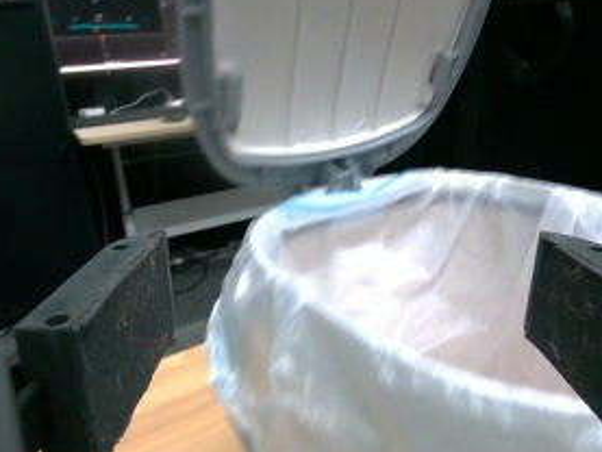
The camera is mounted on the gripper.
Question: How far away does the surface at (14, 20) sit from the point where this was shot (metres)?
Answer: approximately 1.262 m

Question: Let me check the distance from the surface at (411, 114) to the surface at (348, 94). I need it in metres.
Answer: approximately 0.060 m

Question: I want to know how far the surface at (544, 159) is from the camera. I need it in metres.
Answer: approximately 1.416 m

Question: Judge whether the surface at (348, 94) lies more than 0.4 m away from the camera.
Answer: no

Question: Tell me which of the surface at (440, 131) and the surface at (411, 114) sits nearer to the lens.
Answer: the surface at (411, 114)

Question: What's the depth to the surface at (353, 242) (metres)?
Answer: approximately 0.287 m

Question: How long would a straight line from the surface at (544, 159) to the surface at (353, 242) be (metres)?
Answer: approximately 1.345 m

